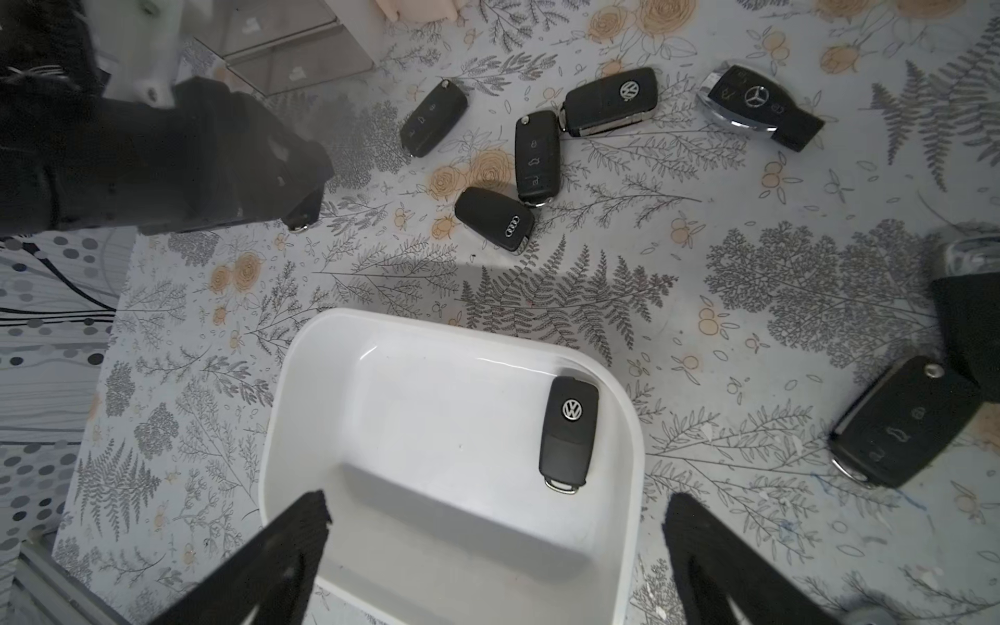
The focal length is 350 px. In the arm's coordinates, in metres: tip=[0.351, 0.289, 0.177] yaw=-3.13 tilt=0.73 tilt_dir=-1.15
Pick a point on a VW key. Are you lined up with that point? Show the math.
VW key: pixel (569, 428)
Going straight down, the gripper lands at: (571, 440)
Offset right in the picture ≈ -0.001 m
Offset up in the picture ≈ 0.007 m
Picture right, in the arm's axes = (cos(yaw), sin(yaw)) = (cos(-3.13), sin(-3.13)) = (-1.000, -0.012)
Picture up, in the arm's axes = (-sin(yaw), cos(yaw)) = (0.012, -1.000)
Move = offset right × picture right + offset up × picture up = -0.001 × (-1.000, -0.012) + 0.007 × (0.012, -1.000) = (0.001, -0.007) m
Target = tip + move = (0.351, 0.289) + (0.001, -0.007) = (0.352, 0.282) m
Distance to move = √(0.001² + (-0.007)²) = 0.007 m
Lined up (within 0.02 m)? 0.007 < 0.02, so yes
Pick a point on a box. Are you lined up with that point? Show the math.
Box: pixel (303, 378)
Going straight down, the gripper lands at: (571, 440)
Offset right in the picture ≈ -0.194 m
Offset up in the picture ≈ 0.036 m
Picture right, in the arm's axes = (cos(yaw), sin(yaw)) = (cos(-3.13), sin(-3.13)) = (-1.000, -0.012)
Picture up, in the arm's axes = (-sin(yaw), cos(yaw)) = (0.012, -1.000)
Move = offset right × picture right + offset up × picture up = -0.194 × (-1.000, -0.012) + 0.036 × (0.012, -1.000) = (0.194, -0.034) m
Target = tip + move = (0.351, 0.289) + (0.194, -0.034) = (0.545, 0.255) m
Distance to move = √(0.194² + (-0.034)²) = 0.197 m
Lined up (within 0.02 m)? 0.197 ≥ 0.02, so no
